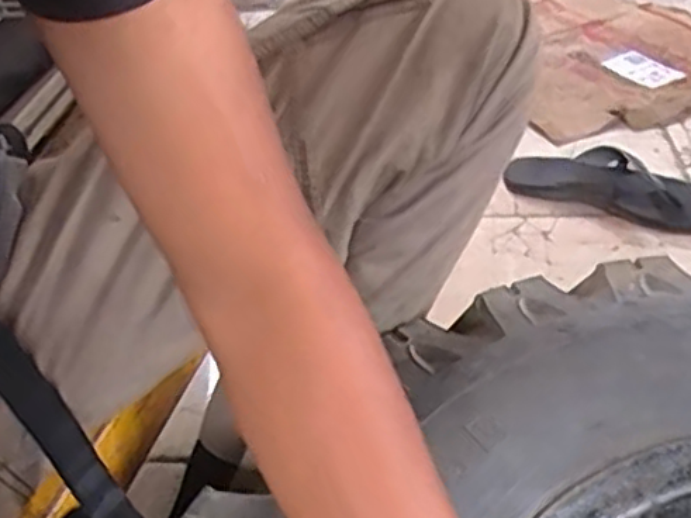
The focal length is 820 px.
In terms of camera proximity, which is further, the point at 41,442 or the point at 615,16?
the point at 615,16

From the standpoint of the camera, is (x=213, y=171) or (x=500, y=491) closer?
(x=213, y=171)

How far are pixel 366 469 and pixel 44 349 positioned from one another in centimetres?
19.8

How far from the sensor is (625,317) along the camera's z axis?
55.9 cm

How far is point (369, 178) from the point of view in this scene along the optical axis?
0.488 meters

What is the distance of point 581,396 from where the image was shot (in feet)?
1.681

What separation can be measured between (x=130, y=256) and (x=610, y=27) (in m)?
1.181

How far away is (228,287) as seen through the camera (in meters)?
0.349

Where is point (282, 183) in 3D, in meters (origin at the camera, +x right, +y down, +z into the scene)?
(-0.027, -0.032, 0.352)

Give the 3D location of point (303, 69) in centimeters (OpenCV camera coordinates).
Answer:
(-2.5, -11.2, 48.6)

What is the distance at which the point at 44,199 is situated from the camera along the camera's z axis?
47.8 cm

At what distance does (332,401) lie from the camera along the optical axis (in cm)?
35.1

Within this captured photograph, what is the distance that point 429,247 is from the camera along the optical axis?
21.39 inches

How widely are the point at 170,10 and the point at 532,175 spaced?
818 millimetres

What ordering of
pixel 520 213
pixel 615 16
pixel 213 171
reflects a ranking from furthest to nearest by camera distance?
pixel 615 16 > pixel 520 213 > pixel 213 171

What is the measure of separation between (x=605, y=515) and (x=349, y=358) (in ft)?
0.732

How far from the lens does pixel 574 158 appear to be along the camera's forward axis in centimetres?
111.3

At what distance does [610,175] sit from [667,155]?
0.431ft

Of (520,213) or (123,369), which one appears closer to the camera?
(123,369)

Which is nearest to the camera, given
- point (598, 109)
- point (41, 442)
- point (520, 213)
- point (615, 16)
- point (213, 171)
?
point (213, 171)

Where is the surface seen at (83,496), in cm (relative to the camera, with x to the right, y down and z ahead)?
(-15.1, 13.6, 47.3)

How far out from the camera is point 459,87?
1.622 feet

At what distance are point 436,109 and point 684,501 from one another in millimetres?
280
